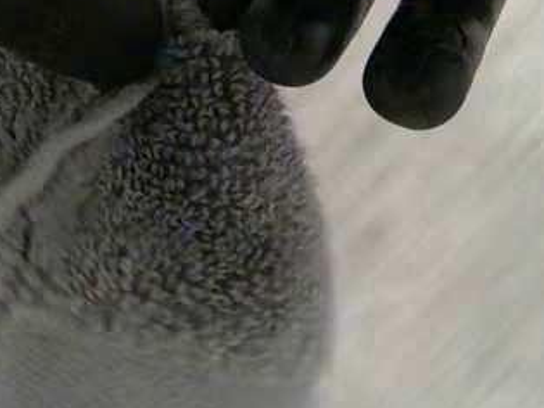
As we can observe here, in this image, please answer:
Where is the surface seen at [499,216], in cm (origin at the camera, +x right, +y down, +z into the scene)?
(17.3, 0.8, 54.4)

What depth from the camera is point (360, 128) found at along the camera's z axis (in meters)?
0.58

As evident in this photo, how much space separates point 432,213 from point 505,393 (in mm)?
139

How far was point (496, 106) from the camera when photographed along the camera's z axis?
0.55 m

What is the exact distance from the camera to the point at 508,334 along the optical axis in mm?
533

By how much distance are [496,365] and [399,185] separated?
15.0 cm

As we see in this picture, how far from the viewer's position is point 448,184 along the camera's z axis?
21.89 inches

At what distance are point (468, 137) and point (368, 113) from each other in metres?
0.08

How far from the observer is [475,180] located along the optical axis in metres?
0.55

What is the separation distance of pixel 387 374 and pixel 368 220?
119 mm

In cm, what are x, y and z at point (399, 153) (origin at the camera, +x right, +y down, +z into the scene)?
(10.3, -4.3, 56.8)

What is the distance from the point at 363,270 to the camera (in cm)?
56.4

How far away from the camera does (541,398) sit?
523mm

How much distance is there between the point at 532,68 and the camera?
550 mm

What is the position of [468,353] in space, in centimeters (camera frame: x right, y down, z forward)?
(14.5, 11.0, 53.8)

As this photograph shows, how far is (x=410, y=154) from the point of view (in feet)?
1.86
